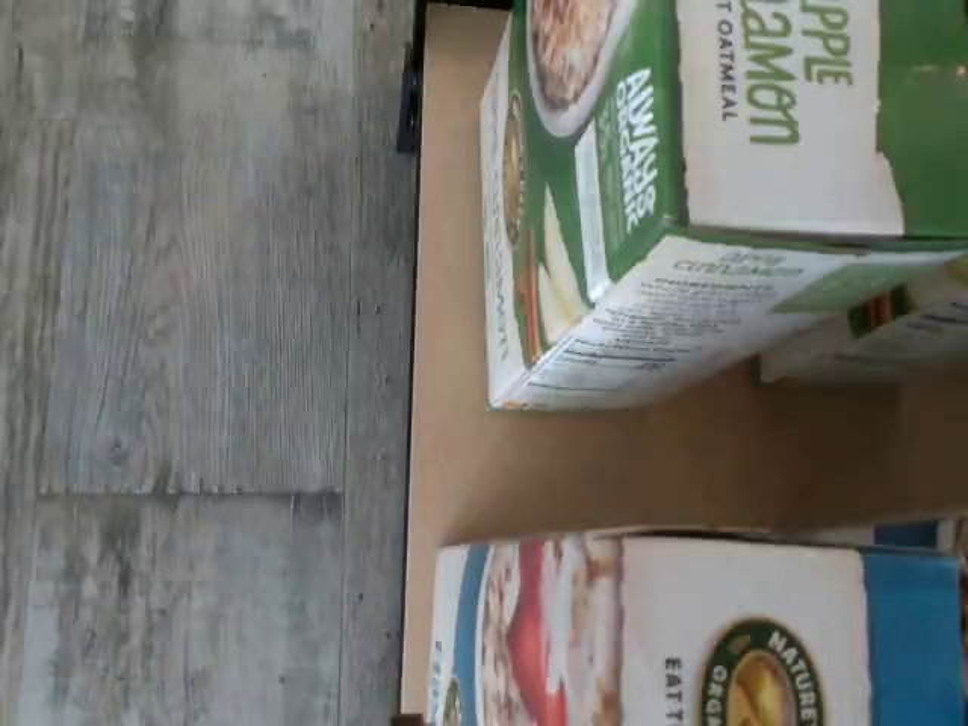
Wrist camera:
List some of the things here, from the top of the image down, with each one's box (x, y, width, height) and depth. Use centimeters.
1. green oatmeal box: [479, 0, 489, 408]; 16.1 cm
2. green oatmeal box: [759, 257, 209, 129]; 28.7 cm
3. blue and white box: [425, 532, 538, 194]; 14.9 cm

